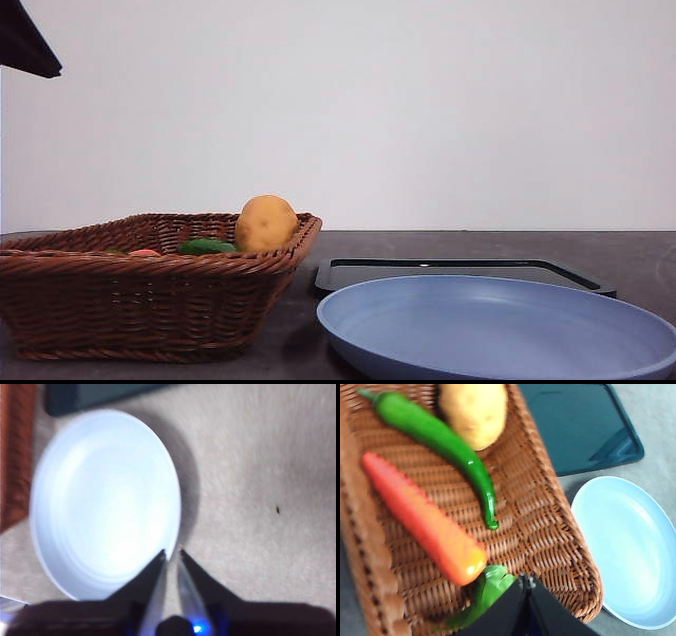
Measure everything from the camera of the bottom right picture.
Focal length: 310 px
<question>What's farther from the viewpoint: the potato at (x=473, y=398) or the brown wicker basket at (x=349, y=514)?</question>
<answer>Between the brown wicker basket at (x=349, y=514) and the potato at (x=473, y=398), the one that lies farther from the camera is the potato.</answer>
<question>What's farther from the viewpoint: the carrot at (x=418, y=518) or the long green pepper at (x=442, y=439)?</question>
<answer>Between the long green pepper at (x=442, y=439) and the carrot at (x=418, y=518), the one that lies farther from the camera is the long green pepper.</answer>
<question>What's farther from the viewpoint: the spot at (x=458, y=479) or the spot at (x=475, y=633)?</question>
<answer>Between the spot at (x=475, y=633) and the spot at (x=458, y=479), the one that lies farther from the camera is the spot at (x=458, y=479).</answer>
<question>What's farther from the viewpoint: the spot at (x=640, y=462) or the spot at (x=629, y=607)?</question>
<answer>Between the spot at (x=629, y=607) and the spot at (x=640, y=462), the one that lies farther from the camera is the spot at (x=640, y=462).</answer>
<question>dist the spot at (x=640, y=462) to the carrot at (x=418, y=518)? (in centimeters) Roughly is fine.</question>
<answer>A straight line from the spot at (x=640, y=462) to the carrot at (x=418, y=518) would be 38 cm long.</answer>
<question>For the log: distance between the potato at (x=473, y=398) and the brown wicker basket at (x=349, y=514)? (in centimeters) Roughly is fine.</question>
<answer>The potato at (x=473, y=398) and the brown wicker basket at (x=349, y=514) are 15 cm apart.</answer>
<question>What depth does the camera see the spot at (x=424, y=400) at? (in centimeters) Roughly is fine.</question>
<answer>From where the picture was taken, the spot at (x=424, y=400) is about 34 cm away.</answer>
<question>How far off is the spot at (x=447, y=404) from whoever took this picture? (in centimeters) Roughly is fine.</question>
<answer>In this image, the depth of the spot at (x=447, y=404) is roughly 30 cm.</answer>
